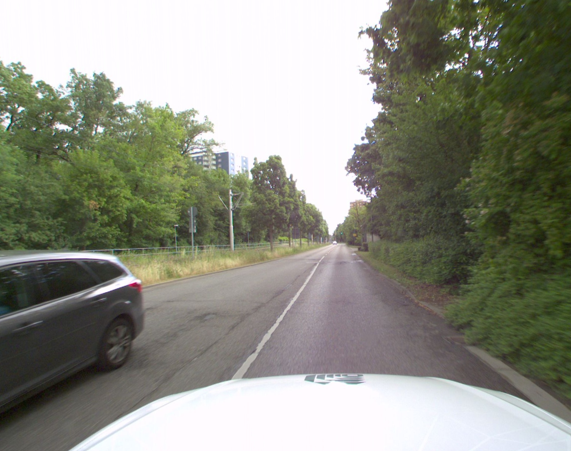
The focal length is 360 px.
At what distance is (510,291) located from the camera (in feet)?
15.9

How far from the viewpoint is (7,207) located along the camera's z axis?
30.4 m

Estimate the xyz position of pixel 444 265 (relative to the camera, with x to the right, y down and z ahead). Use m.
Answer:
(4.30, 1.07, 9.13)

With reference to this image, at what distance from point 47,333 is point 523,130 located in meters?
6.00

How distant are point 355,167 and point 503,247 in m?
24.5

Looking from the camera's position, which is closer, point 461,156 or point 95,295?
point 95,295

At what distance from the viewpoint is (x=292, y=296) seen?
10.0m

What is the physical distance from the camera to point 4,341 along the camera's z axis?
3204mm

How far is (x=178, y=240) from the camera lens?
2125 inches

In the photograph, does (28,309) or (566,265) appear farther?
(566,265)

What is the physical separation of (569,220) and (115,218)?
38.2m

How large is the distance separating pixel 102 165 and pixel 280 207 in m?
16.7

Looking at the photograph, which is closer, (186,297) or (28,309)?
(28,309)

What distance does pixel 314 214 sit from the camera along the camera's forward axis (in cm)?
7341

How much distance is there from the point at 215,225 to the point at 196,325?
195ft

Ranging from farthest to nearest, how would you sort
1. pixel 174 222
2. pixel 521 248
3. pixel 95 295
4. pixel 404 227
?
pixel 174 222 > pixel 404 227 > pixel 521 248 > pixel 95 295

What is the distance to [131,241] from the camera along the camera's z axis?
41510 millimetres

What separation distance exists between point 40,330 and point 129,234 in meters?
42.3

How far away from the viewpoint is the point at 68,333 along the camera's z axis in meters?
3.90

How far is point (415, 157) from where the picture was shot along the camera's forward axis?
10.5 meters

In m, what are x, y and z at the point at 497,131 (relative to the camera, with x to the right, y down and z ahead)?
(3.44, -1.50, 5.46)

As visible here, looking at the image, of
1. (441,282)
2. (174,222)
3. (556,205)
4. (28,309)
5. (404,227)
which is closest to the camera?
(28,309)

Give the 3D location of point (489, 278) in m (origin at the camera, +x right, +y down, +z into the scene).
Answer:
(3.32, 0.85, 5.42)
